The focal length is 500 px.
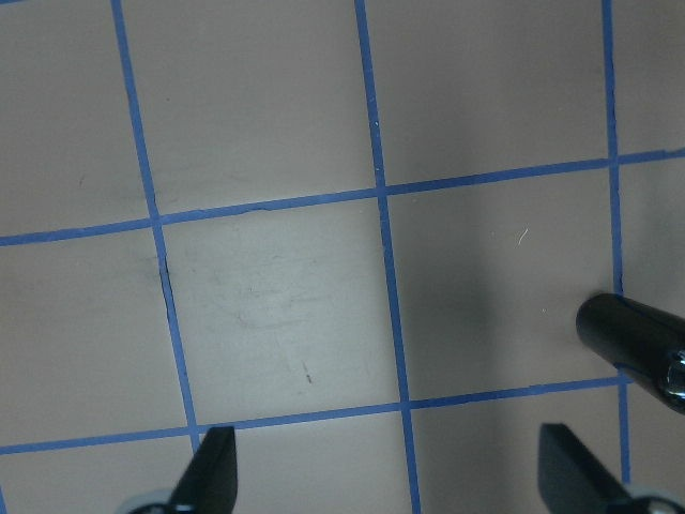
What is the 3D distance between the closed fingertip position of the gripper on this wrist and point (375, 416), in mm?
413

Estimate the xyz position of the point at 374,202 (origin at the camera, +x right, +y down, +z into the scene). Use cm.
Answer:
(2.8, -5.6, 52.0)

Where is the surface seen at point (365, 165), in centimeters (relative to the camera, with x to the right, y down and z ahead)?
(1.9, -9.4, 51.4)

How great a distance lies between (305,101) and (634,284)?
1.308 feet

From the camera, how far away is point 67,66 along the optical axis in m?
0.501

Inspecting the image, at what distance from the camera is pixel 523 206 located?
1.702 feet

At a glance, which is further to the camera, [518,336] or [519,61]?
[518,336]

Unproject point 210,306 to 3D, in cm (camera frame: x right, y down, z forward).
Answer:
(-14.9, 5.5, 53.8)

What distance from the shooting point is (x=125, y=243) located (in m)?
0.528

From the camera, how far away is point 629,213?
519 millimetres

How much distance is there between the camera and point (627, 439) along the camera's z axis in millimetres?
556

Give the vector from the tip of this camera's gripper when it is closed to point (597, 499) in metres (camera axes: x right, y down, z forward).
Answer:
(0.044, -0.004, -0.050)

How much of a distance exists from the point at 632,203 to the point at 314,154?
1.103ft

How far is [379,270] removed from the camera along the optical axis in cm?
53.0

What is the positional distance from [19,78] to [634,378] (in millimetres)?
655

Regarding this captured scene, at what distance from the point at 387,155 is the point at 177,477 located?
0.433 meters

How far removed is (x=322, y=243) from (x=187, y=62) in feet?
0.749

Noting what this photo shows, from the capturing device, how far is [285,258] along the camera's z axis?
0.529 m

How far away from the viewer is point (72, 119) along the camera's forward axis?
1.670ft

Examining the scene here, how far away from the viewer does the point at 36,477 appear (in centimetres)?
57.0

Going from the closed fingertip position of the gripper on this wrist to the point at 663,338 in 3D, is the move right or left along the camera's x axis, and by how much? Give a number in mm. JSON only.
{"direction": "right", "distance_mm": 246}

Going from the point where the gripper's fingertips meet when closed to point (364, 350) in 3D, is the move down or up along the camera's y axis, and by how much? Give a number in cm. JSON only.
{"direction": "down", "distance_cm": 4.6}

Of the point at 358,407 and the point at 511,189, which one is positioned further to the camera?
the point at 358,407

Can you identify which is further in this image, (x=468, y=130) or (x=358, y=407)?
(x=358, y=407)

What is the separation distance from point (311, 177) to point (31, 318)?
0.345 metres
